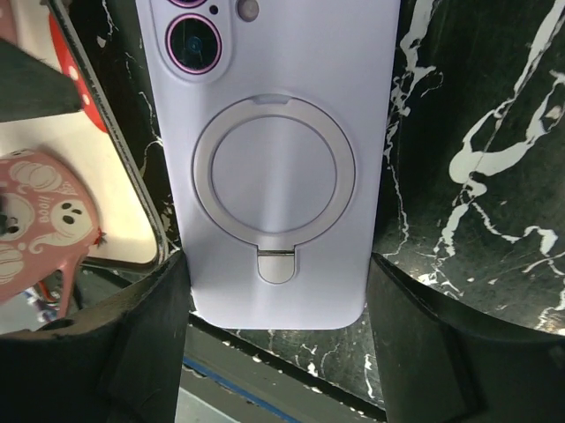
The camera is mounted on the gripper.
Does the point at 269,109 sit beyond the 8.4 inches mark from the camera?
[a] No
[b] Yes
a
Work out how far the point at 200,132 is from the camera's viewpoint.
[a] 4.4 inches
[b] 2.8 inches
a
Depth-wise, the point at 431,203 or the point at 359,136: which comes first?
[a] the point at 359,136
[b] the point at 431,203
a
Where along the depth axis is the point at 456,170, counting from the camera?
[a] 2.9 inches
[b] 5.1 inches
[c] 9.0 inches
b
